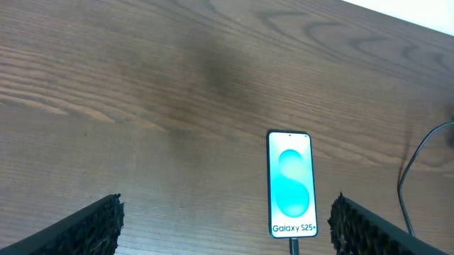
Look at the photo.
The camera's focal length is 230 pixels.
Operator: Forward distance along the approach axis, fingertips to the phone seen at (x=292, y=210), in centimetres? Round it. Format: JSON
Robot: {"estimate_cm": 18}
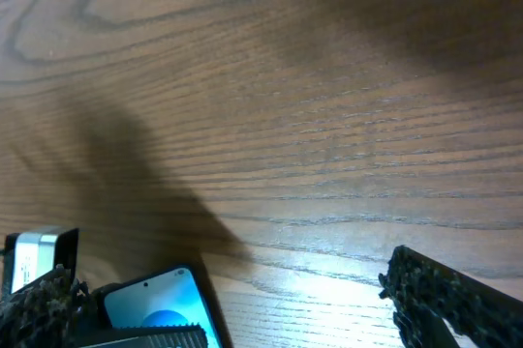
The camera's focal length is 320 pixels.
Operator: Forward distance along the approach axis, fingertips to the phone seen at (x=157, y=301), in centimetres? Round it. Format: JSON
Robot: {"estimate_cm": 11}
